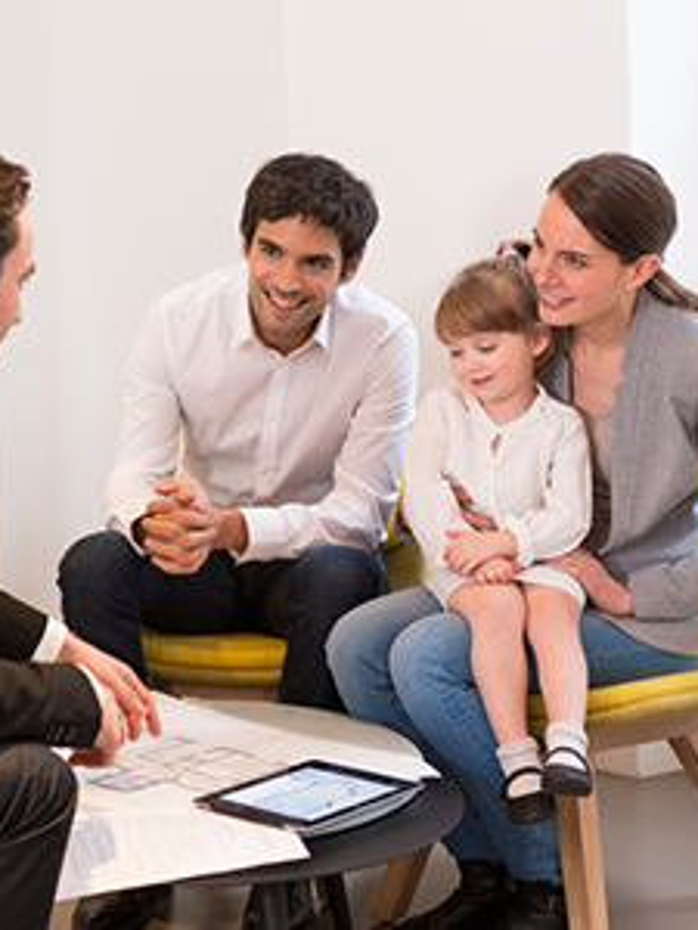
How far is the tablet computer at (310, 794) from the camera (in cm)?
175.6
